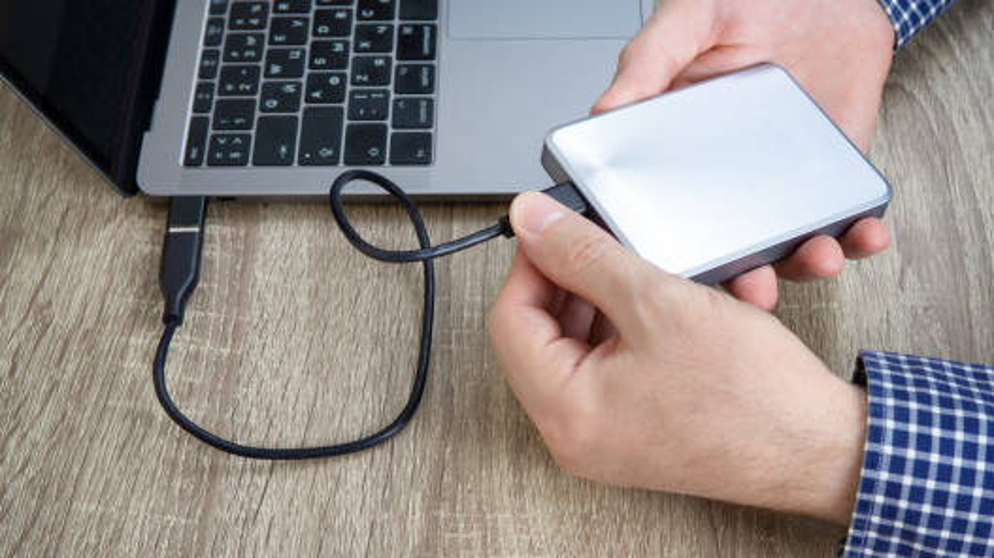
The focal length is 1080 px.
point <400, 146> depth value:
0.461m
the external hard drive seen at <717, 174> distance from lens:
0.409m
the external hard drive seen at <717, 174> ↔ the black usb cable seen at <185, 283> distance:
0.217m
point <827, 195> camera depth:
0.412m
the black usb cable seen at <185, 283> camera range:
0.436m
